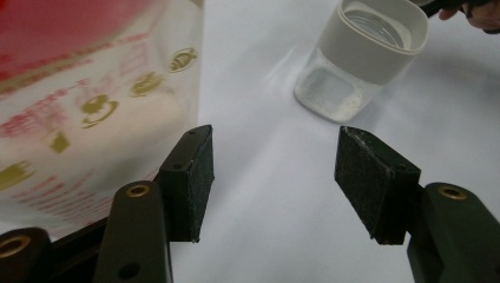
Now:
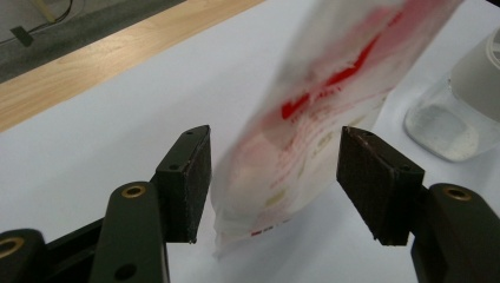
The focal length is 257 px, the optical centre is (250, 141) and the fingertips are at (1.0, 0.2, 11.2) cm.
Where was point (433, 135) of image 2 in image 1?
[321, 99]
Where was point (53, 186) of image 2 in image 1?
out of view
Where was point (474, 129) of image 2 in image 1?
[358, 90]
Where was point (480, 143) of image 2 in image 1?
[361, 102]
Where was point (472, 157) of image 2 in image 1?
[354, 116]
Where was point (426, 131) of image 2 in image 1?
[315, 96]
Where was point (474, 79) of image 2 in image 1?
[335, 41]
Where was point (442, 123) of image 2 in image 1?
[331, 87]
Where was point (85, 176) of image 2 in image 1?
out of view
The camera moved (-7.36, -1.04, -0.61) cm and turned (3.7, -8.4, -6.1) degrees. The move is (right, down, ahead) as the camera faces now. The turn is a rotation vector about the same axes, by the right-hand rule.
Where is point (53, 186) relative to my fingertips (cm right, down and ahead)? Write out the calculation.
Same point in image 1: out of view, so can't triangulate
Estimated depth ≈ 20.7 cm
Right of the camera ≈ -16.0 cm
Down from the camera ≈ 3.7 cm
From the fingertips = (right, down, depth) - fingertips = (-16.0, 3.7, 20.7) - (1.0, 0.2, 11.2) = (-17.0, 3.5, 9.5) cm
Would the fingertips close on that exact spot? no
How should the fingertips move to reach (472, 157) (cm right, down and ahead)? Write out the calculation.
Same point in image 1: (354, 116)
Lens distortion: small
Corrected for the turn = (354, 116) rotated by (-3.7, 8.4, 6.1) degrees = (402, 146)
Disparity in x = 402 - 472 = -70 px
Pixels from centre = 402 - 250 = 152 px
Depth = (focal length × move right - pixels from centre × move ahead) / disparity = (257 × (-7.36) - 152 × (-0.61)) / (-70) = (-1891.52 - (-92.72)) / (-70) = -1798.8 / (-70) = 25.7 cm
Right of the camera ≈ 22.5 cm
Down from the camera ≈ 1.6 cm
From the fingertips = (right, down, depth) - fingertips = (22.5, 1.6, 25.7) - (1.0, 0.2, 11.2) = (21.5, 1.4, 14.5) cm
Would the fingertips close on that exact spot? no
